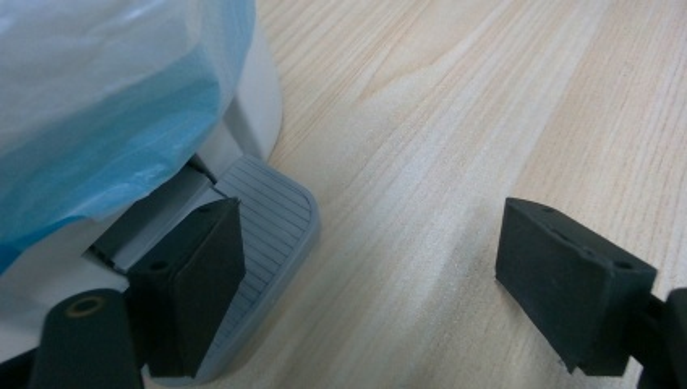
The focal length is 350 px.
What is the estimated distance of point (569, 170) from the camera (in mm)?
118

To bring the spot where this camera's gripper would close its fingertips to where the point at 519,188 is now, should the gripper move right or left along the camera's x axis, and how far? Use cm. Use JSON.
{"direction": "right", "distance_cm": 4.9}

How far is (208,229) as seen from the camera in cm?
7.6

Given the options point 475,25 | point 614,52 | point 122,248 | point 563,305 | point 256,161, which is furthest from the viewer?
point 475,25

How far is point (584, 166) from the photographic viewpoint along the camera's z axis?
0.118m

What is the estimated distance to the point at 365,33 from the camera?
0.176 meters

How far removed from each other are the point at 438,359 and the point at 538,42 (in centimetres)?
14.0

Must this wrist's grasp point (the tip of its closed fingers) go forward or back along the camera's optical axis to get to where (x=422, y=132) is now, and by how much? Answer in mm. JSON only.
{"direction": "forward", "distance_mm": 23}

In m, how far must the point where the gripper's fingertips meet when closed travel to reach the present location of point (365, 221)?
0.006

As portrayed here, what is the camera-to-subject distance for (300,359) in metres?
0.099

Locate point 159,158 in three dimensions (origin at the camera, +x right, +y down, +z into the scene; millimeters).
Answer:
(-41, -8, 79)

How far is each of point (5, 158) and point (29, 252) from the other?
3.5cm

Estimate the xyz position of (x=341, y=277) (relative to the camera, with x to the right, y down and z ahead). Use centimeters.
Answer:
(-0.1, 2.6, 11.0)

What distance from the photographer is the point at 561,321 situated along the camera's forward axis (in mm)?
68

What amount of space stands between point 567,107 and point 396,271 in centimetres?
9.2

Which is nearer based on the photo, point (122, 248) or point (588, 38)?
point (122, 248)

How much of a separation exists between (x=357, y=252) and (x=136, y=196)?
0.065 m

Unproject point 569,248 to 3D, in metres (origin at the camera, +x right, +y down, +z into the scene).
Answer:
(0.042, 0.010, 0.065)

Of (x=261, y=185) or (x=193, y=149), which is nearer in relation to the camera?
(x=193, y=149)

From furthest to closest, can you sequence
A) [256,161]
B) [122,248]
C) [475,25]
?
1. [475,25]
2. [256,161]
3. [122,248]

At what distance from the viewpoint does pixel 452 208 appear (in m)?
0.117

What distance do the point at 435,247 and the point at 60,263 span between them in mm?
101

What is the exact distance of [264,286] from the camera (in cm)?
10.4

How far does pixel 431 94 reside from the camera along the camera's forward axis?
0.480ft

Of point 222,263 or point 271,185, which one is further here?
point 271,185

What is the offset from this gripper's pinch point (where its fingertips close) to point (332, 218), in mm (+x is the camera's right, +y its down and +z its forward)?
(-13, 1, 8)

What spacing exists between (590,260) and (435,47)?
0.129 m
